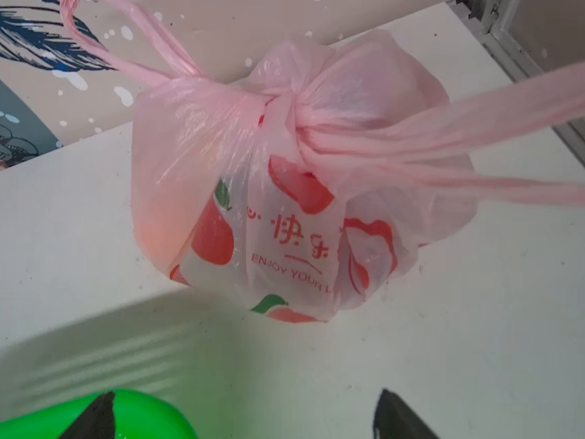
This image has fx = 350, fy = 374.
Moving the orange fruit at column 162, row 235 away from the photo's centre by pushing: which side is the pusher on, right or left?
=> Right.
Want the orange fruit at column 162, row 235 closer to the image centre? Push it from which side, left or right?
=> Left.
